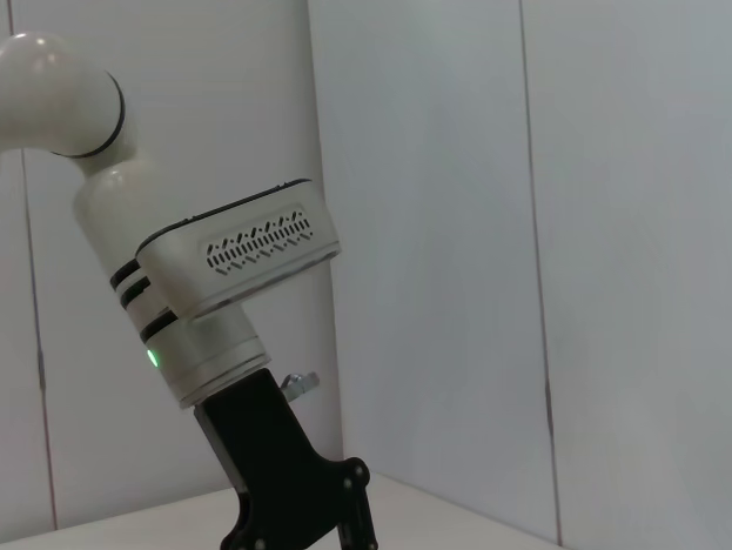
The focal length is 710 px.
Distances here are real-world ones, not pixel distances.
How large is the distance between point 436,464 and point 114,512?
0.395 metres

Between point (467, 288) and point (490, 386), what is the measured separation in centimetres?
10.4

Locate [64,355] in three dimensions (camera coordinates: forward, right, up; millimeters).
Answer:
(845, -353, -94)

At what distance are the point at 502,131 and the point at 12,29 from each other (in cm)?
55.9

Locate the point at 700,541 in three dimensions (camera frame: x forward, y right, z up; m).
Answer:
(0.534, 0.251, -0.200)

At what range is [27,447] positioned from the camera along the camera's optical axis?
82.5cm

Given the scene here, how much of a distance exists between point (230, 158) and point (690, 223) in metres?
0.611

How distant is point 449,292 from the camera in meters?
0.773

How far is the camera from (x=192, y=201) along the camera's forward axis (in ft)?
3.035

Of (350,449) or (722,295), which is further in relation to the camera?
(350,449)

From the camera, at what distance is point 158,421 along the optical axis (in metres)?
0.902

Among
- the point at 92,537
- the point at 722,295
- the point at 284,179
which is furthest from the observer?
the point at 284,179

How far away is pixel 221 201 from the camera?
94.5cm

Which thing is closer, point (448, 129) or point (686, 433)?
point (686, 433)

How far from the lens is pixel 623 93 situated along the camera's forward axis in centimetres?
56.1

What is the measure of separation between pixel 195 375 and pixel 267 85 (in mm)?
699

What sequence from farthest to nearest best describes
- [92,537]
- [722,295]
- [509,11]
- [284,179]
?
[284,179], [92,537], [509,11], [722,295]

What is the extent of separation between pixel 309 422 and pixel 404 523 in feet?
0.908

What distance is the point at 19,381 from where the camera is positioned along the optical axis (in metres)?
0.821

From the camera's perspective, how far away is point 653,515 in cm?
57.0

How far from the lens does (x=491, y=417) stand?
2.394ft

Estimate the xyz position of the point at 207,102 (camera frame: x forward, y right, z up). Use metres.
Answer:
(0.934, -0.206, 0.224)
